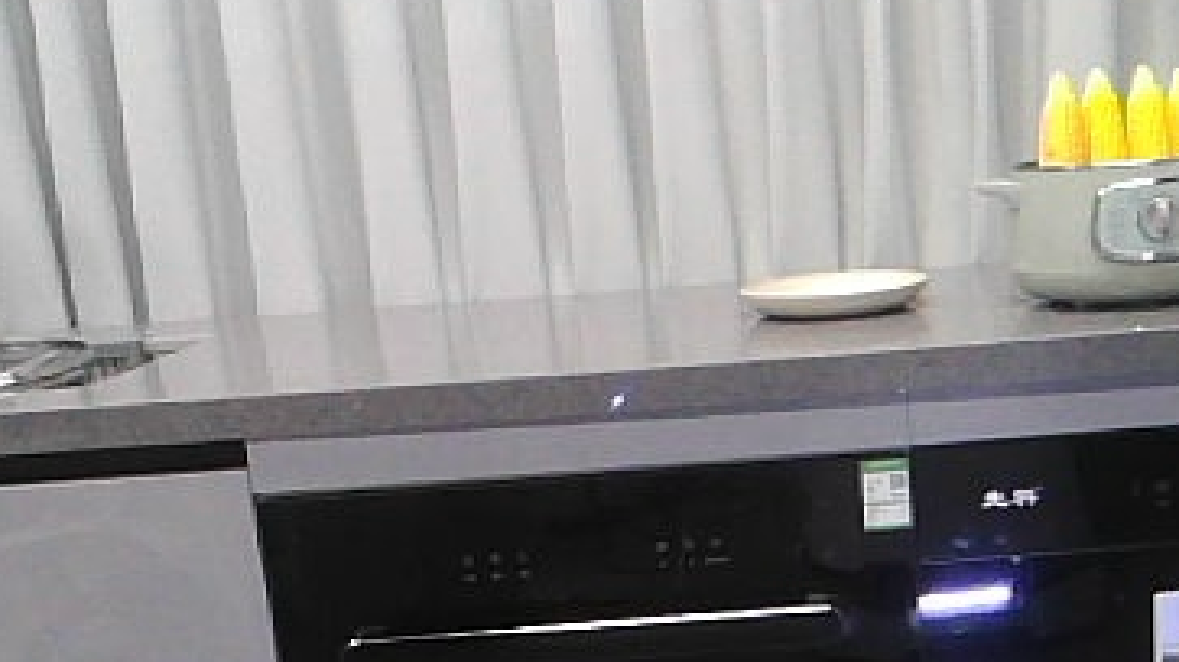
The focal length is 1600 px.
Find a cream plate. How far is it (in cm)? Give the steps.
Pixel: (833, 293)
Edges: (742, 295), (917, 295)
Span in the image = 917 - 742 = 175 px
Physical span ≈ 18.3 cm
Depth = focal length * physical span / span in the image = 1600 * 18.3 / 175 = 167.3 cm
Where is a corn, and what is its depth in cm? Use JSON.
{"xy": [1131, 111], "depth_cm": 161.8}
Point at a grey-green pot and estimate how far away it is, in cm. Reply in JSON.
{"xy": [1141, 232], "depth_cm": 144.9}
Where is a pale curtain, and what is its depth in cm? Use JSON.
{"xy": [586, 27], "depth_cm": 193.2}
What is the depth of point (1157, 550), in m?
1.440
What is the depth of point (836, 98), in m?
1.968
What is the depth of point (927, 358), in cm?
139.1
